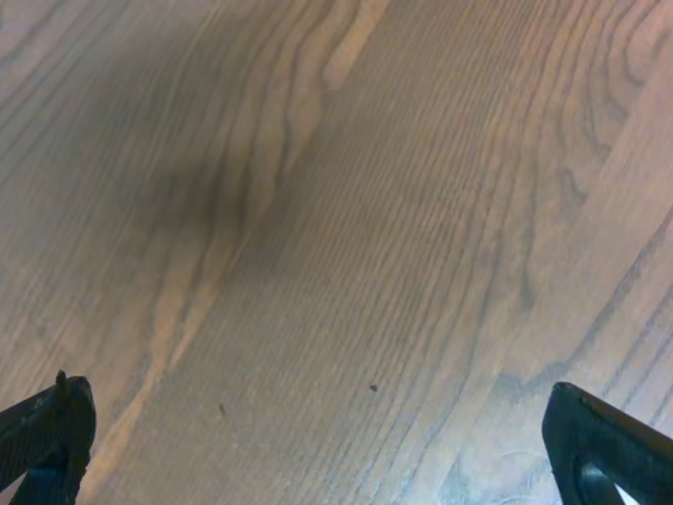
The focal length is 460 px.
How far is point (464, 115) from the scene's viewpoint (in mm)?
312

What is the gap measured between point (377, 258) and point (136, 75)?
0.238 metres

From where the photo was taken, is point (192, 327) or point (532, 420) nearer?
point (532, 420)

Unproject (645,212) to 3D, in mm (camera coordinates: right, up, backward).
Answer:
(191, 25, -288)

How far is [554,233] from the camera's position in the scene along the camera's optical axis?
291mm

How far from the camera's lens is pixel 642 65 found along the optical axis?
12.05 inches

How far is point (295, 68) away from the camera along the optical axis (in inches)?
13.14

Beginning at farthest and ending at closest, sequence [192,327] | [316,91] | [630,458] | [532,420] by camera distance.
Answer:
[316,91] > [192,327] > [532,420] > [630,458]

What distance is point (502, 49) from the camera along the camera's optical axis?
12.55 inches

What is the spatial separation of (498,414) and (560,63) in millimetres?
234

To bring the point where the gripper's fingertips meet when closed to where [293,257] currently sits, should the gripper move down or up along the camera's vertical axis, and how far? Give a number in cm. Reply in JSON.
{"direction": "up", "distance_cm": 3.1}

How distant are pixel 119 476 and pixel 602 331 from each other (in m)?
0.315

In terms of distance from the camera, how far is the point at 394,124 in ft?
1.038

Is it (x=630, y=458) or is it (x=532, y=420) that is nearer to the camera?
(x=630, y=458)

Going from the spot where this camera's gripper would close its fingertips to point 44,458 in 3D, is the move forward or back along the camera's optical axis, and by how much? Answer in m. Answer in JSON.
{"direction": "back", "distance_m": 0.017}

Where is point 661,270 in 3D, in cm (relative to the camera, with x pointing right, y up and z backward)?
(19.6, -1.0, -28.0)

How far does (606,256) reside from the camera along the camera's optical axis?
285mm

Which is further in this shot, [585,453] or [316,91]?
[316,91]

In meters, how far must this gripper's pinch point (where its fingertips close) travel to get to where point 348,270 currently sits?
0.207

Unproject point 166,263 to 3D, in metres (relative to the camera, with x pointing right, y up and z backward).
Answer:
(-0.120, -0.007, -0.314)

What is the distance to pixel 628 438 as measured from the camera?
0.240ft

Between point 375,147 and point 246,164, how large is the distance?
0.092 m

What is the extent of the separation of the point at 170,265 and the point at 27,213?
12.7 centimetres

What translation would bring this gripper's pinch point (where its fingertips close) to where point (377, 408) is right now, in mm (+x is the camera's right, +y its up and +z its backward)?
(29, -62, -186)

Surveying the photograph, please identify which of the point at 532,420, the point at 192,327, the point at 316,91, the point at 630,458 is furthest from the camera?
the point at 316,91

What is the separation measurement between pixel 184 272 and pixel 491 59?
0.851 feet

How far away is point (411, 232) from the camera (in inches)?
11.83
